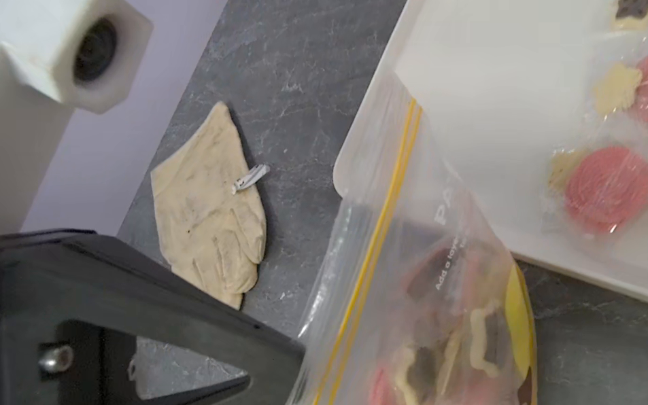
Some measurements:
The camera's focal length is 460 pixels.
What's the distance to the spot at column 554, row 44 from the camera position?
32.4 centimeters.
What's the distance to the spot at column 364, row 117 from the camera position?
39.7 centimeters.
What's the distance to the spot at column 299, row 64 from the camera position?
52.1 centimeters.
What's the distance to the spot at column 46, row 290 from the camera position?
11.6 centimeters.
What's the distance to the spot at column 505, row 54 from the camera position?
34.9 centimeters.
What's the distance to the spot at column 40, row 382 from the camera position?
11.6 centimeters.
